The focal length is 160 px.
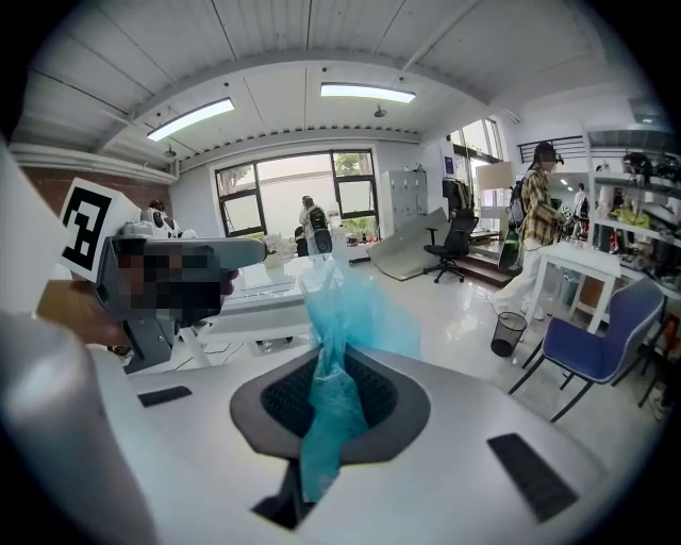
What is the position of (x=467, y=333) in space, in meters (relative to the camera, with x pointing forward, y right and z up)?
(1.084, 1.113, -0.574)

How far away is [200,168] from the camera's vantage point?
2470mm

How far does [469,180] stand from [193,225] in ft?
23.364

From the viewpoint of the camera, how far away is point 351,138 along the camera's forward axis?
285.1 cm

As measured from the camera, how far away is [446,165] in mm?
3297

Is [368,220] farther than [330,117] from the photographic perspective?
Yes

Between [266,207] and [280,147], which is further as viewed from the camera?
[266,207]

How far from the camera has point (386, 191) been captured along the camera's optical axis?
9.766ft

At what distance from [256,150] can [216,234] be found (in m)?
1.912

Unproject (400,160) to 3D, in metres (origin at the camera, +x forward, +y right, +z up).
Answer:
(3.130, 1.460, 2.396)

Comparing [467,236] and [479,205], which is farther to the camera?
[479,205]

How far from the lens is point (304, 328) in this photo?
643 millimetres

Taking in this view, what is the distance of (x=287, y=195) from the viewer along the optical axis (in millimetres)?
3240

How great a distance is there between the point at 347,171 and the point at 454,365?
3.733m

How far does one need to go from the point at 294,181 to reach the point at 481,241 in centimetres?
434.1

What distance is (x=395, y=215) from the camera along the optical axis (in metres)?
2.979

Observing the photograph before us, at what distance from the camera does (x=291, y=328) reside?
25.14 inches
